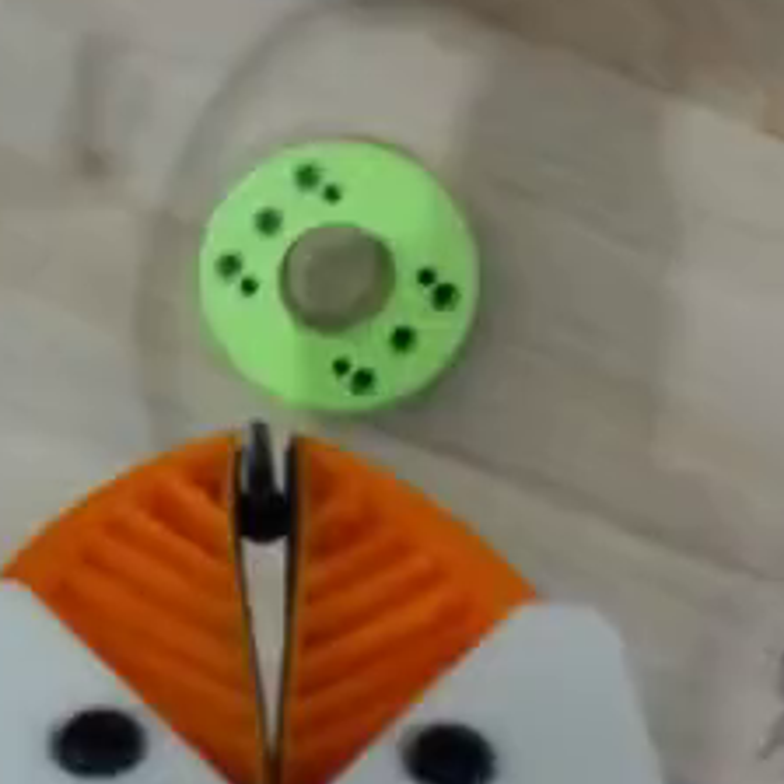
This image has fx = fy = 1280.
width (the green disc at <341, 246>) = 9 cm
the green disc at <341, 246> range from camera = 42 cm
